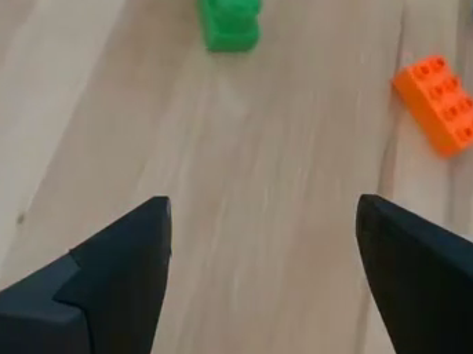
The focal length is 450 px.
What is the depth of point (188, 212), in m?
0.245
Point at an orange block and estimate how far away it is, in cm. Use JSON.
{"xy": [450, 119], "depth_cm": 28.6}
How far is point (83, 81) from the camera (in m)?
0.255
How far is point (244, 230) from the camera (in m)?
0.249
